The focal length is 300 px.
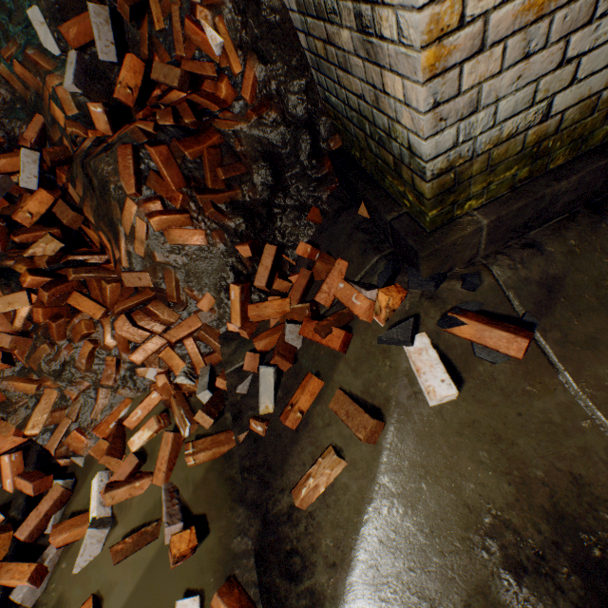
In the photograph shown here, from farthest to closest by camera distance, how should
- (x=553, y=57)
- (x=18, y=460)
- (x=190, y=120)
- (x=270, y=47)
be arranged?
(x=18, y=460), (x=190, y=120), (x=270, y=47), (x=553, y=57)

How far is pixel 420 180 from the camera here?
129 centimetres

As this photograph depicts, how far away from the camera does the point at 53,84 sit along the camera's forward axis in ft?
7.61

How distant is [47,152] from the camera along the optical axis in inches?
93.5

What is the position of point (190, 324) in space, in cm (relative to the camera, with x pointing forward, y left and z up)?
(237, 88, -16)

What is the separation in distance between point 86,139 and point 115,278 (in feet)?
3.40

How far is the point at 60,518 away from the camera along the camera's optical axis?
6.92 feet

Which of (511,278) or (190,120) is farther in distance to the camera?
(190,120)

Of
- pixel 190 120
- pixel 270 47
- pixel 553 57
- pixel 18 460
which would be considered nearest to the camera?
pixel 553 57

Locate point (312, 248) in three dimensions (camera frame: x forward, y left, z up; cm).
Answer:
(213, -6, 39)

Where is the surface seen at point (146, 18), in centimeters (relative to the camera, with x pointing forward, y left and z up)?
(220, 114, 207)

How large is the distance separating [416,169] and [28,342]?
273cm

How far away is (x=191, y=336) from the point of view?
237cm

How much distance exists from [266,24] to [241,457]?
8.32 feet

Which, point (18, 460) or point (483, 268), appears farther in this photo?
point (18, 460)

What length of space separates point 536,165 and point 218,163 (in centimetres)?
186

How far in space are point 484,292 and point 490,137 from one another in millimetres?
680

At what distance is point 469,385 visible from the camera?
143cm

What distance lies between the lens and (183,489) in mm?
1917

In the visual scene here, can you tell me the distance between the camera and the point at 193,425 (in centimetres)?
208

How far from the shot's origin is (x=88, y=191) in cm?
222

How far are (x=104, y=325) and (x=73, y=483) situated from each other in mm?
1164
